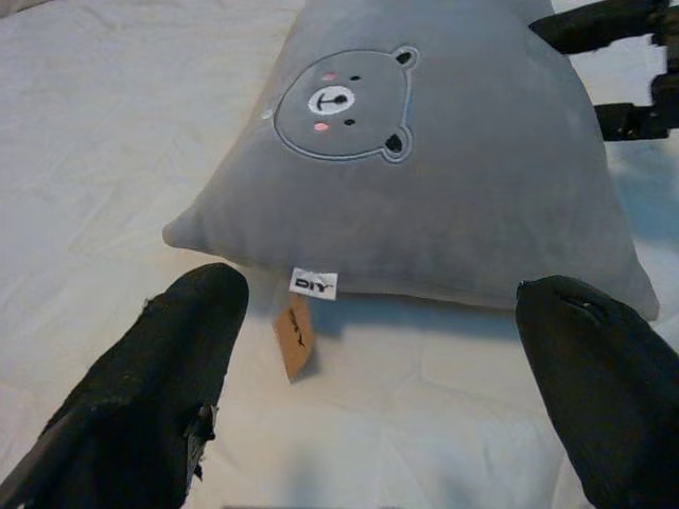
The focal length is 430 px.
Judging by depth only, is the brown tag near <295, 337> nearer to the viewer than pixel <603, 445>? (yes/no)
No.
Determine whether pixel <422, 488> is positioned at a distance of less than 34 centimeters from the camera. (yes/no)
Yes.
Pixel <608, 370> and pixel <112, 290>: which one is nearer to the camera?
Pixel <608, 370>.
